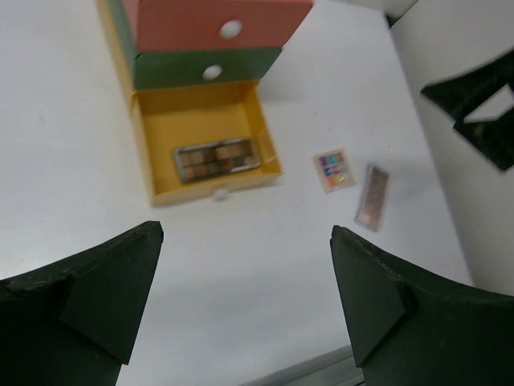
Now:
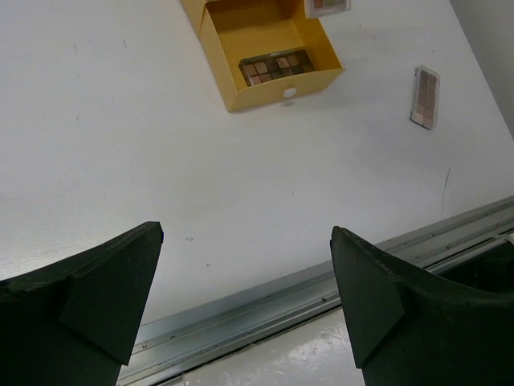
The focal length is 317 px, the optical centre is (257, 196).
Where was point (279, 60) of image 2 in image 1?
[218, 150]
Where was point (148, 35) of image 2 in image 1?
[73, 113]
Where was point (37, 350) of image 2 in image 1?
on the gripper
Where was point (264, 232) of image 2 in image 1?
[169, 351]
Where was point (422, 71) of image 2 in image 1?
[374, 168]
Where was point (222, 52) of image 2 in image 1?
[144, 149]
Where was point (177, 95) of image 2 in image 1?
[93, 184]
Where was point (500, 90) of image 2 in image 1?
[451, 190]
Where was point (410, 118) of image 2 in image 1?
[356, 218]
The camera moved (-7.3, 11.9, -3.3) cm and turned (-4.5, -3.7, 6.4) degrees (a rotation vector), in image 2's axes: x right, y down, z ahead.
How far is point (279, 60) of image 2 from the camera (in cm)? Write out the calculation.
Same point in image 1: (218, 150)
Lens distortion: small
Corrected for the turn = (218, 150) rotated by (4.5, 3.7, -6.4) degrees = (232, 128)
Disparity in y = 128 − 60 = 68 px
Pixels from centre = 128 − 196 = -68 px
Depth = (focal length × move down − pixels from centre × move ahead) / disparity = (317 × 11.9 − (-68) × (-3.3)) / 68 = (3772.3 − 224.4) / 68 = 3547.9 / 68 = 52.2 cm
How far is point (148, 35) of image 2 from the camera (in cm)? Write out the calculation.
Same point in image 1: (73, 113)
Lens distortion: small
Corrected for the turn = (73, 113) rotated by (4.5, 3.7, -6.4) degrees = (87, 109)
Disparity in y = 109 − 35 = 74 px
Pixels from centre = 109 − 196 = -87 px
Depth = (focal length × move down − pixels from centre × move ahead) / disparity = (317 × 11.9 − (-87) × (-3.3)) / 74 = (3772.3 − 287.1) / 74 = 3485.2 / 74 = 47.1 cm
